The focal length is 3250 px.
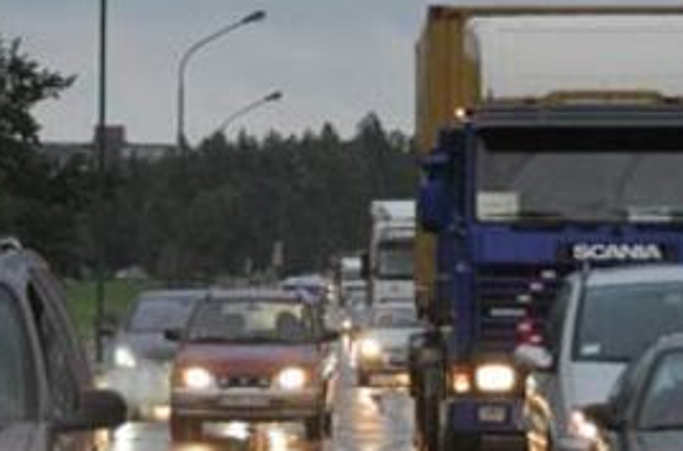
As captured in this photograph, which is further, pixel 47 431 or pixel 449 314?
pixel 449 314

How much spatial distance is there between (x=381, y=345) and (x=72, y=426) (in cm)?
4380

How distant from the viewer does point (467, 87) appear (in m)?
29.6

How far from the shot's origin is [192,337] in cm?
3761

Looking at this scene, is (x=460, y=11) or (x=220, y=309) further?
(x=220, y=309)

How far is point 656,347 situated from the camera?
19106 mm

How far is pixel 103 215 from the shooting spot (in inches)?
2439

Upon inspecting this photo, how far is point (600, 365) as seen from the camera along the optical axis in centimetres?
2310

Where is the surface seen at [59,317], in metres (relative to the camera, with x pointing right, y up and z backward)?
(-1.26, -0.41, -14.53)

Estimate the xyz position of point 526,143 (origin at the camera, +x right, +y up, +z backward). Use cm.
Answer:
(149, 66, -2626)

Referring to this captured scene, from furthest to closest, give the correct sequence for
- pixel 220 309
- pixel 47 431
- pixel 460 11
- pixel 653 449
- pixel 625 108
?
pixel 220 309 > pixel 460 11 > pixel 625 108 > pixel 653 449 > pixel 47 431

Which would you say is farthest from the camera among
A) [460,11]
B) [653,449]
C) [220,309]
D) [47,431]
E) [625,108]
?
[220,309]

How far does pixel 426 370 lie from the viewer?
32.1m

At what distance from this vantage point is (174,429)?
36477 millimetres

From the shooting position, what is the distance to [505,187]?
26.3 meters

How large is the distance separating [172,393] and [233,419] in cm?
77

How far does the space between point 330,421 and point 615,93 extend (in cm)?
1226

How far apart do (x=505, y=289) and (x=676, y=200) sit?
160 centimetres

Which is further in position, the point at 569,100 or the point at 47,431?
the point at 569,100

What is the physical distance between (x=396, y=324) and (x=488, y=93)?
102ft

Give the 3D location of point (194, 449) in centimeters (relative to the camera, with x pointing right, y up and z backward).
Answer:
(-156, -238, -3450)

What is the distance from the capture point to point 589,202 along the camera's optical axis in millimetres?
26191

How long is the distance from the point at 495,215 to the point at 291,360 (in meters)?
10.7
